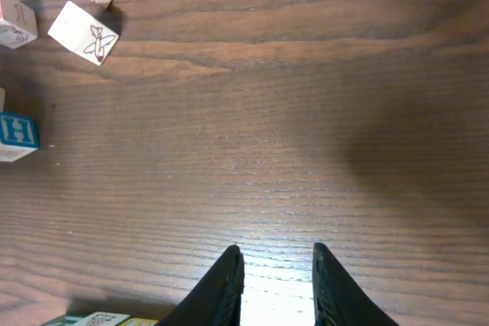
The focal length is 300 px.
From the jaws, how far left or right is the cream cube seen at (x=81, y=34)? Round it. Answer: Left: 14 cm.
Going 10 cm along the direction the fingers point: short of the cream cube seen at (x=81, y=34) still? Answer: Yes.
